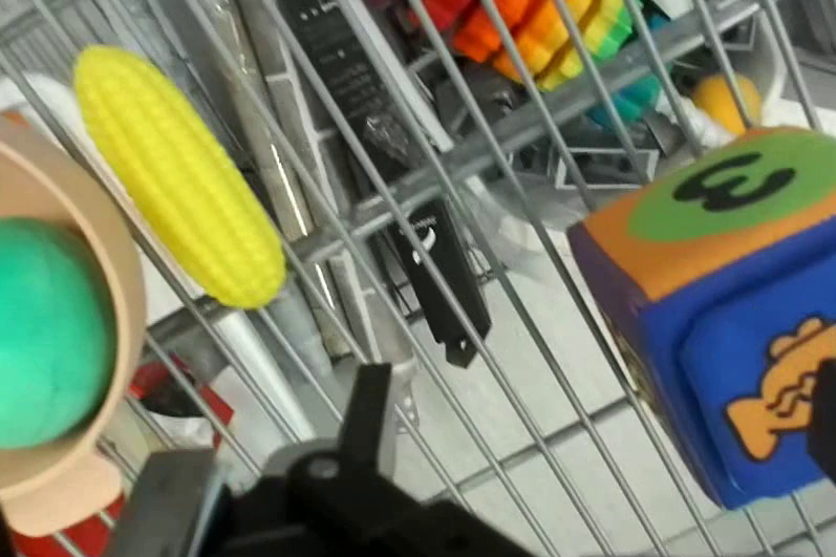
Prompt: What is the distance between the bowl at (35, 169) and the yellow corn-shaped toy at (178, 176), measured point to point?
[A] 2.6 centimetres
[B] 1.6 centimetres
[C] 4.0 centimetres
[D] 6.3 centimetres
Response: C

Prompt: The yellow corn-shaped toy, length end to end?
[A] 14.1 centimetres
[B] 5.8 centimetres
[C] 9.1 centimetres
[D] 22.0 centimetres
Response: C

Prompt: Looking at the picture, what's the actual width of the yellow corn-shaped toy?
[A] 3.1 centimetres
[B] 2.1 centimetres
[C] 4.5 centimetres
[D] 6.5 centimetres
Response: A

